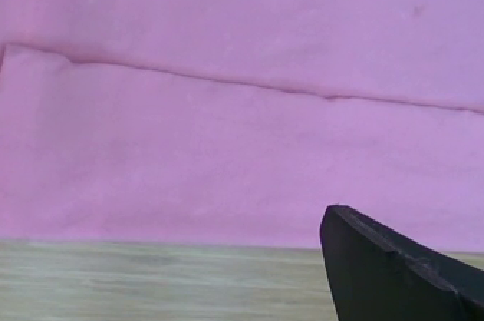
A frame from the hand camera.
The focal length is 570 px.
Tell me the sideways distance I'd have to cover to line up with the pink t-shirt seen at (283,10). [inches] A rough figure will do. Right by 3 inches.
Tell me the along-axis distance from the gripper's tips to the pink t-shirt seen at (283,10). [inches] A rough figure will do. 8 inches.
